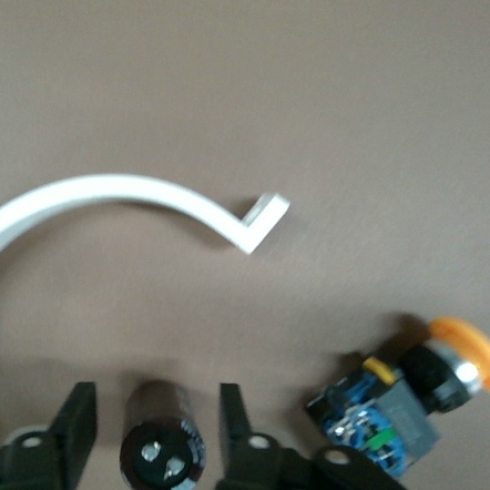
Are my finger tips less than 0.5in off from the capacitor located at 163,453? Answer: no
